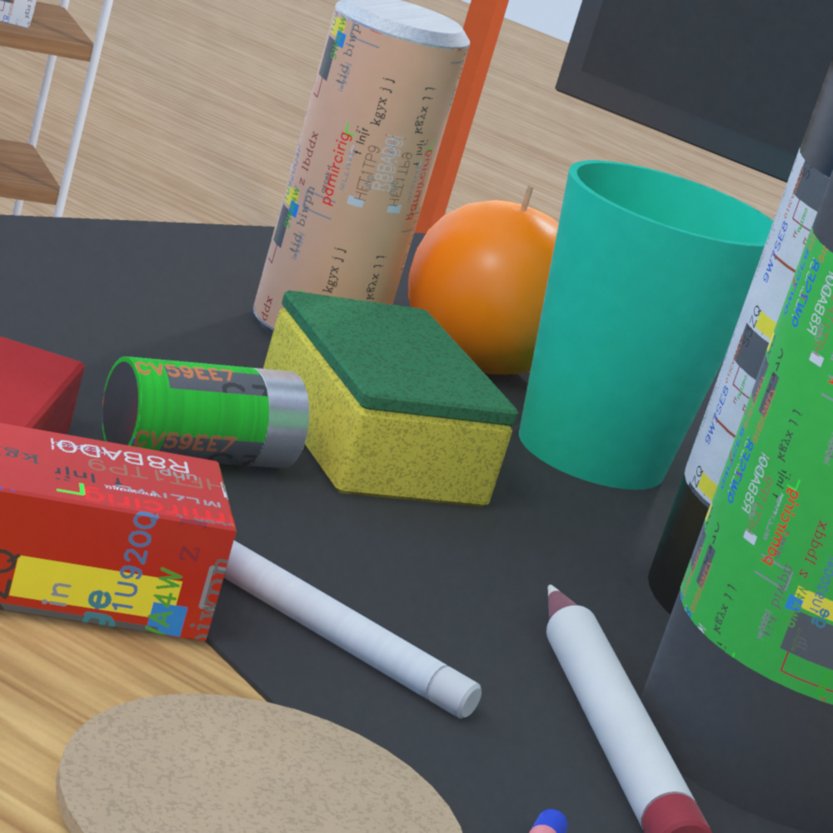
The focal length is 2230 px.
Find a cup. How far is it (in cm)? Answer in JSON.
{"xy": [635, 319], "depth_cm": 79.6}
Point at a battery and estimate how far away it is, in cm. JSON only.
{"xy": [207, 411], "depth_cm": 72.1}
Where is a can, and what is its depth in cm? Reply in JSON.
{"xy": [363, 154], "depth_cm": 83.8}
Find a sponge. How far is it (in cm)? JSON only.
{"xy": [392, 401], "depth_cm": 74.1}
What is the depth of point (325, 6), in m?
5.230
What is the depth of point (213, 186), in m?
3.629
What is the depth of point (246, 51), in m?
4.577
